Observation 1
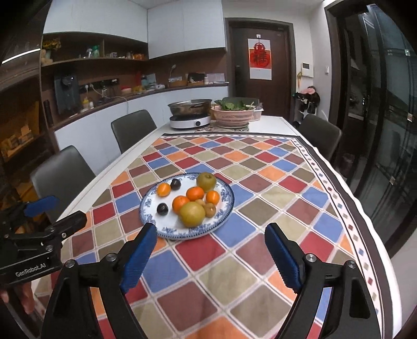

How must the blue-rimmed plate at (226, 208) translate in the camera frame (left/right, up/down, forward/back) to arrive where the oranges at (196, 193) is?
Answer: left: 0.064 m / up: 0.030 m / forward: 0.019 m
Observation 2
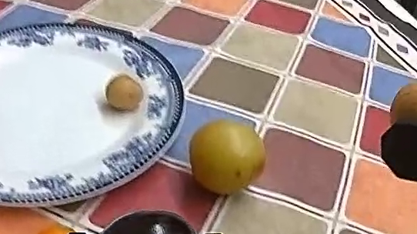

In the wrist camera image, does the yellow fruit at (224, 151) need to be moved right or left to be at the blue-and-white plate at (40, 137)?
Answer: left
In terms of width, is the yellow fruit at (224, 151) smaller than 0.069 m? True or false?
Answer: true
